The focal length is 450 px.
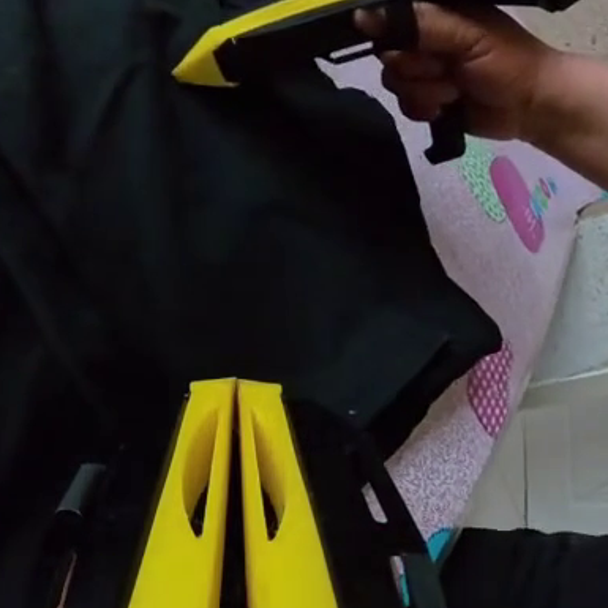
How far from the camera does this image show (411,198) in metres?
0.32

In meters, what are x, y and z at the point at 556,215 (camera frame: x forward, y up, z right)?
(0.671, 0.156, 0.409)

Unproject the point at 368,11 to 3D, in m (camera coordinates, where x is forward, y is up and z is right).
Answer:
(0.186, 0.135, 0.032)

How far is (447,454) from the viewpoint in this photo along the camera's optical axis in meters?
0.27

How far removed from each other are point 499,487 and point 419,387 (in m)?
1.56

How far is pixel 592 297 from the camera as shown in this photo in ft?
2.81

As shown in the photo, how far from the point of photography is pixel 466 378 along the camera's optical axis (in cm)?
30.4

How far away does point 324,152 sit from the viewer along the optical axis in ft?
0.90

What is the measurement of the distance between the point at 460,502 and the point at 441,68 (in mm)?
254

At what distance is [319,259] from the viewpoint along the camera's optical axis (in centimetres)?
23.8

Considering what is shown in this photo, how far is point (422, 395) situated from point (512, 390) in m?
0.17

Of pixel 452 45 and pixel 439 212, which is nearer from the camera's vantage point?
pixel 452 45

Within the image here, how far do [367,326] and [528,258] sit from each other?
0.35 m

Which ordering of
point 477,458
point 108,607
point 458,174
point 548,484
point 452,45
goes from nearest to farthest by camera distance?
point 108,607, point 452,45, point 477,458, point 458,174, point 548,484

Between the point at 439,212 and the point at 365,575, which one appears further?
the point at 439,212

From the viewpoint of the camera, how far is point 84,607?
5.4 centimetres

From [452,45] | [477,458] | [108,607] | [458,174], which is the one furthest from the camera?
[458,174]

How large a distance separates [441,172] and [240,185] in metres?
0.26

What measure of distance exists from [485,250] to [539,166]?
1.320ft

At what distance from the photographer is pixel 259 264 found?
216mm

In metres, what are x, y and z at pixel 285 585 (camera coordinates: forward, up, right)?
(0.064, -0.046, -0.002)

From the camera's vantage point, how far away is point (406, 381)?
21.9 cm
